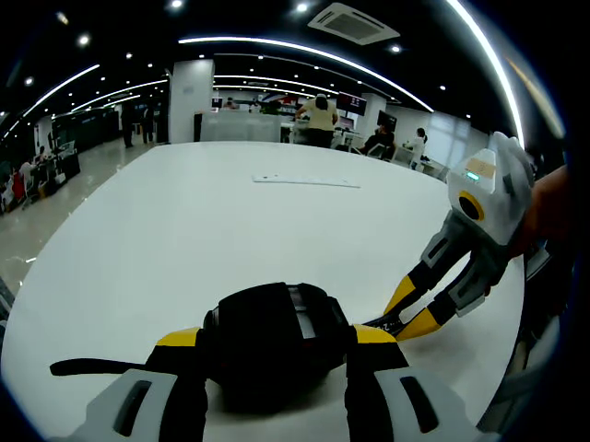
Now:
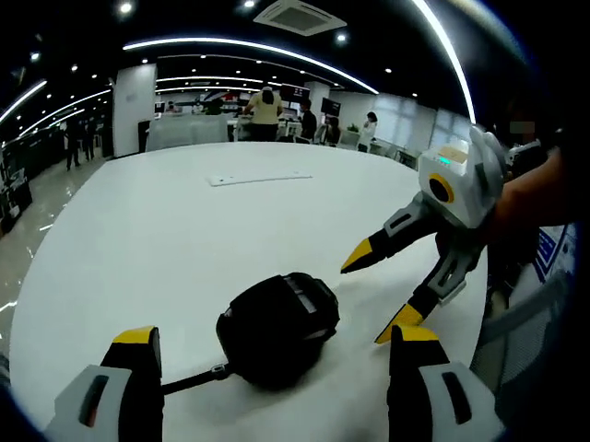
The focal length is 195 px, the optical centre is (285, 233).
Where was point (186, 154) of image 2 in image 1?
[236, 149]
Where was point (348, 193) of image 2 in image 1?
[393, 209]
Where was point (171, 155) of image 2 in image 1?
[221, 148]
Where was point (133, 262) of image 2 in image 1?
[156, 243]
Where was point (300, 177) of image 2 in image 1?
[347, 186]
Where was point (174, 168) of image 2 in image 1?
[221, 161]
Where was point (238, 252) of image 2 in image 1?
[264, 252]
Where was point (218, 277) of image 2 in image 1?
[237, 273]
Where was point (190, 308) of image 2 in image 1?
[198, 299]
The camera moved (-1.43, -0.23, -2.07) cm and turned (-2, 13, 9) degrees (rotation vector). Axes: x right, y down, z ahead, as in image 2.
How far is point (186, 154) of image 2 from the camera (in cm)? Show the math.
Match in image 1: (236, 149)
Lens distortion: too large to triangulate
Depth ~ 67.3 cm
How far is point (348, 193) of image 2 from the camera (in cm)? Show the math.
Match in image 1: (393, 209)
Lens distortion: too large to triangulate
Depth ~ 47.9 cm
